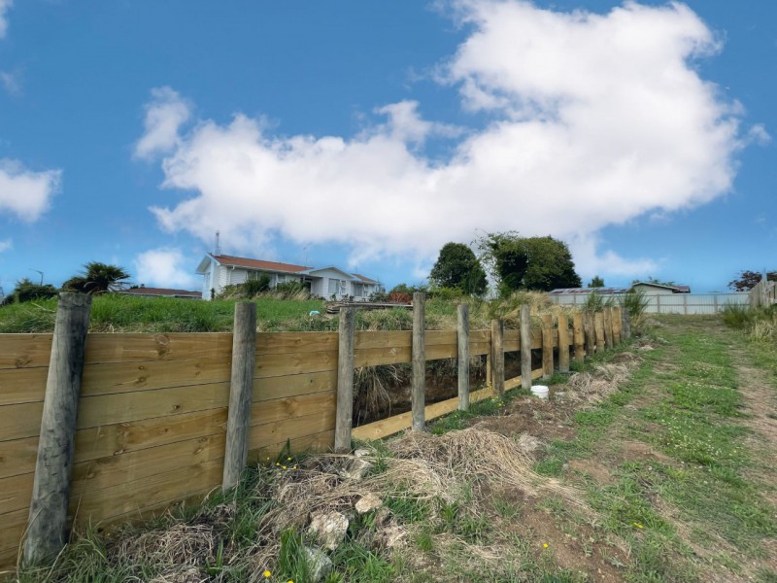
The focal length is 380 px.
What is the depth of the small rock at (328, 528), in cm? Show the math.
Edges: (308, 530), (347, 530)
Real span: about 24.7 cm
Apparent span = 347 - 308 = 39 px
Depth = focal length * real span / apparent span = 380 * 24.7 / 39 = 240.7 cm
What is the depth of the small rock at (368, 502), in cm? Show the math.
Edges: (354, 509), (381, 499)
Real span: about 19.8 cm
Apparent span = sqrt((381 - 354)^2 + (509 - 499)^2) = 29 px
Depth = focal length * real span / apparent span = 380 * 19.8 / 29 = 259.4 cm
